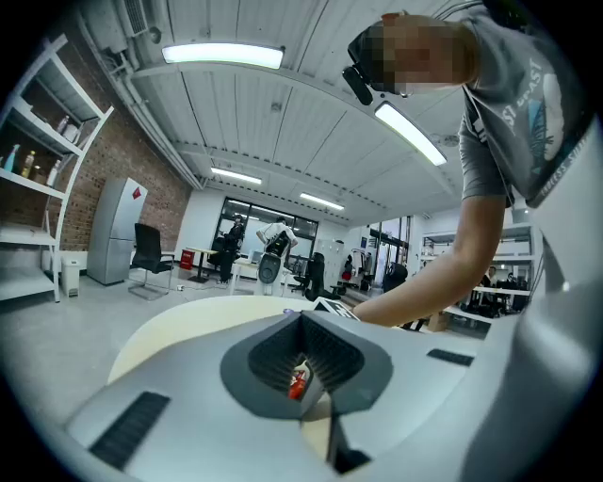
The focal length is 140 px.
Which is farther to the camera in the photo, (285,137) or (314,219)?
(314,219)

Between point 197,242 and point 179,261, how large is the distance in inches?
35.12

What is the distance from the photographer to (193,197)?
3.967 m

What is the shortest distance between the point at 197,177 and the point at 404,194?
19.523 ft

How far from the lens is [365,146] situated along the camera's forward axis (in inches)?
75.76

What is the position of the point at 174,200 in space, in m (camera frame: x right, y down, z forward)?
(-3.521, -1.134, 3.113)

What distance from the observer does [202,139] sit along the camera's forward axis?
7.169ft

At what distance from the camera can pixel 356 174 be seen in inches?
107.60

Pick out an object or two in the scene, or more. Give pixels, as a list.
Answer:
- carton (298, 384)

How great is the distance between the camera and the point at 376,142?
69.70 inches

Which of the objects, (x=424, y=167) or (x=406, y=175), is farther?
(x=406, y=175)

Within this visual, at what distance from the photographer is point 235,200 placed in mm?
4573

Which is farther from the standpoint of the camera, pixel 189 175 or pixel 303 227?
pixel 303 227

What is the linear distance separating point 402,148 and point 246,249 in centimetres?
491.9

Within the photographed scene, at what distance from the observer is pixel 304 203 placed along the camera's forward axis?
5.040m

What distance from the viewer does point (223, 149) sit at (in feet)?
8.255

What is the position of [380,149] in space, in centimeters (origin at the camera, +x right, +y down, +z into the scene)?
(126.5, -147.1, 188.1)

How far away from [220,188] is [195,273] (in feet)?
9.220
